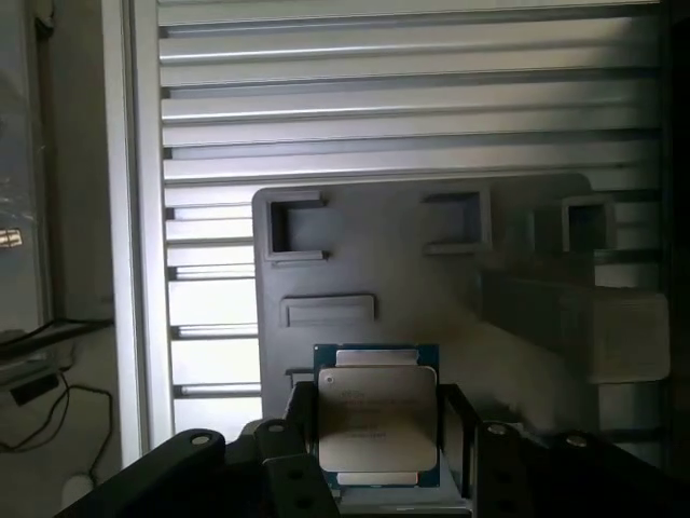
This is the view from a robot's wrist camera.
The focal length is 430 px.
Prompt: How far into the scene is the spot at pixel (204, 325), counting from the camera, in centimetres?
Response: 28.2

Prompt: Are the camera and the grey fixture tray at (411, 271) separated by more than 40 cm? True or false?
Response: False

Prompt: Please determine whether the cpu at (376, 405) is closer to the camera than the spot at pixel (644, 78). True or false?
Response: True

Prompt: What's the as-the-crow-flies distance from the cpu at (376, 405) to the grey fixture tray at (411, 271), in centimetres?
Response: 14.3

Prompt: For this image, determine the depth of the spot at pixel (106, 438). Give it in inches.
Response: 44.2

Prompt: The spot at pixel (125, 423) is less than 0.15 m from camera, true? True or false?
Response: False

